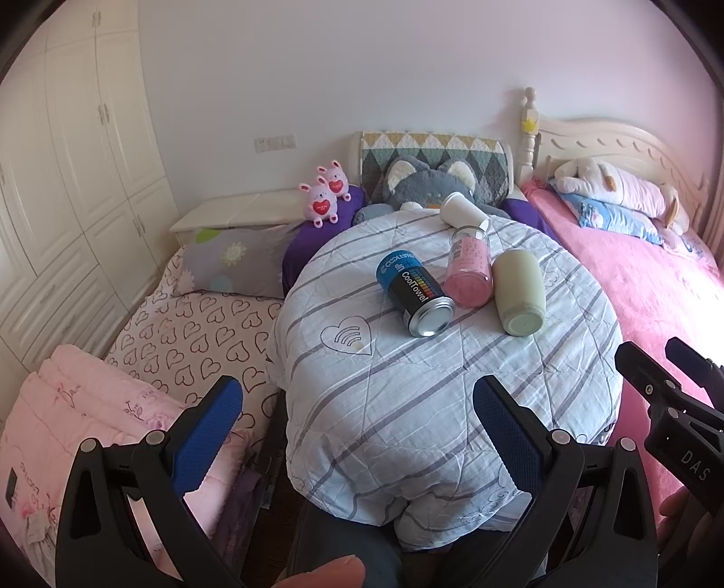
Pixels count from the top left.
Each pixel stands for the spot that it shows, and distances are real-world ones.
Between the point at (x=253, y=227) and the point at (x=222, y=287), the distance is 35 centimetres.
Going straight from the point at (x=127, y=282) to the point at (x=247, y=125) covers 122 centimetres.
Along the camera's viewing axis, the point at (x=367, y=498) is 31 centimetres out.
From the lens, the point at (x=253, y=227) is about 126 centimetres away.
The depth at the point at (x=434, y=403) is 27 centimetres.
